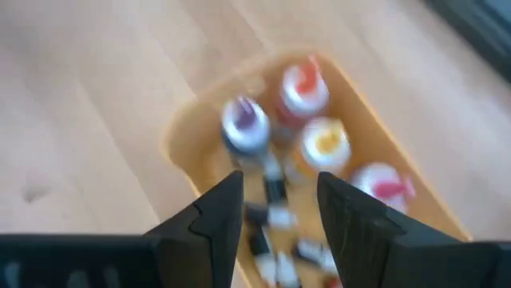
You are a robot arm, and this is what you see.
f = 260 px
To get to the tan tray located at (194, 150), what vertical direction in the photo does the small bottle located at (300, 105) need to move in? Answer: Down.
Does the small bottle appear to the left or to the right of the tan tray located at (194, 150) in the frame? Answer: Right.
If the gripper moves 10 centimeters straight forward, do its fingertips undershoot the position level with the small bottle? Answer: No.
